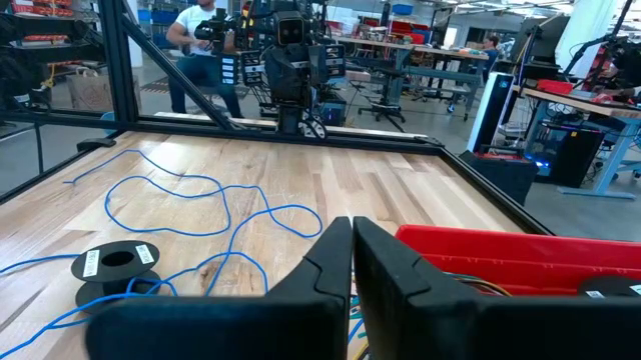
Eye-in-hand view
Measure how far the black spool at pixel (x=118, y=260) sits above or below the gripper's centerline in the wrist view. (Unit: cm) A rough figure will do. Down 13 centimeters
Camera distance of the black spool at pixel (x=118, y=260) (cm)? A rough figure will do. 31 centimeters
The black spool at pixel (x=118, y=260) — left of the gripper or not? Yes
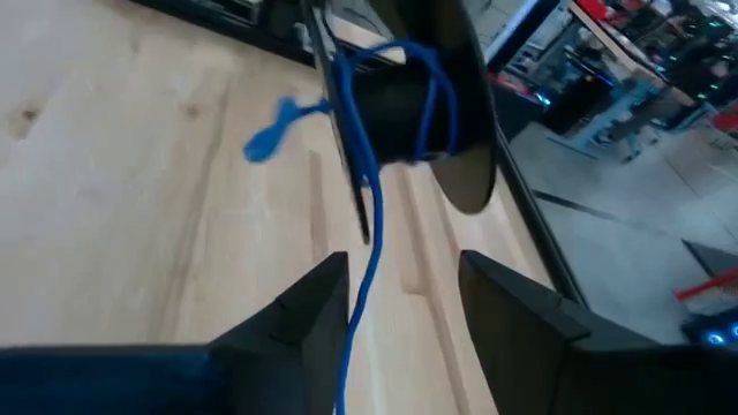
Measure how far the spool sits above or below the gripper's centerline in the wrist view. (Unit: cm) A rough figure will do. Up 7 centimeters
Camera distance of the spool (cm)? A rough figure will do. 10 centimeters
